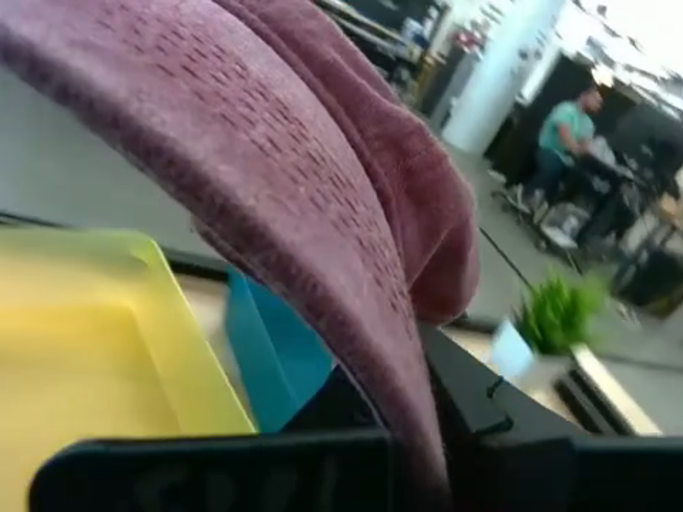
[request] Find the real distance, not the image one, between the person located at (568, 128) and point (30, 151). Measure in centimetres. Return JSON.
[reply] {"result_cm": 363.1}
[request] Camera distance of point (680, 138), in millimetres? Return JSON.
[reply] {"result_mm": 3334}
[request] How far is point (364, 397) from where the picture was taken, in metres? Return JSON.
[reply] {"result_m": 0.067}
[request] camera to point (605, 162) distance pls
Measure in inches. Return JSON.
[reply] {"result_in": 139.8}
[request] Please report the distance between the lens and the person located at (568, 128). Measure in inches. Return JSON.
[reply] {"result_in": 144.6}
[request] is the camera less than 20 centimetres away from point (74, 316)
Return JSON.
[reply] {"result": false}
